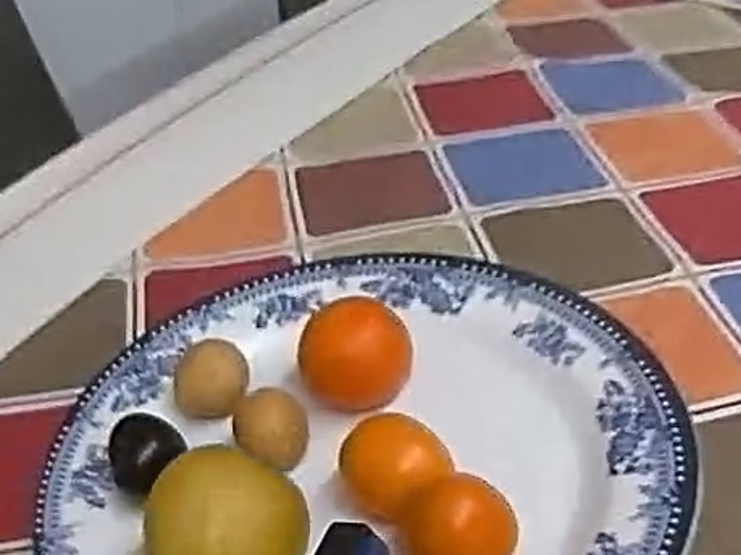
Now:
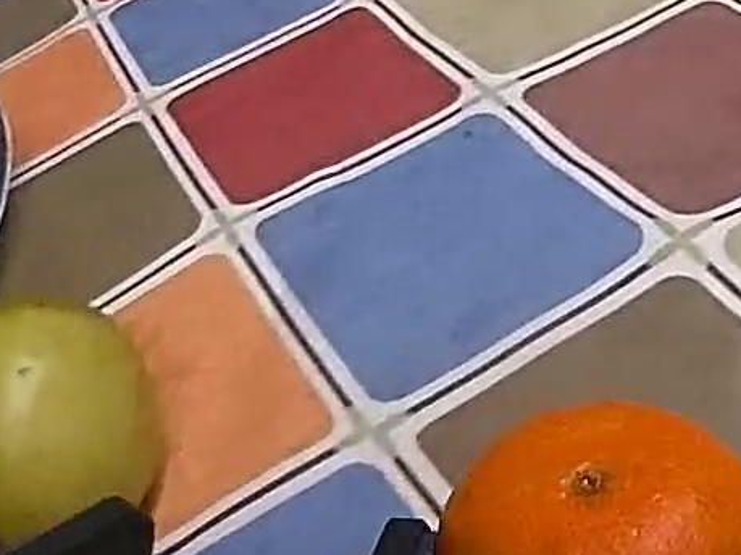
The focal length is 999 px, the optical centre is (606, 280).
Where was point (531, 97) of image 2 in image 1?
out of view
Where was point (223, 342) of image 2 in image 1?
out of view
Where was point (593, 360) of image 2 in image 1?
out of view
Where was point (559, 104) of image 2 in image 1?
out of view
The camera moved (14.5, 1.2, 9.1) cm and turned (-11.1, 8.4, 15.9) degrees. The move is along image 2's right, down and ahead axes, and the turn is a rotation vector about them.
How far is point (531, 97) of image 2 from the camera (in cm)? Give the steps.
Match in image 1: out of view, so can't triangulate
Estimated depth ~ 25.3 cm
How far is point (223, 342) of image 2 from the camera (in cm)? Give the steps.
Match in image 1: out of view, so can't triangulate
Estimated depth ~ 20.5 cm
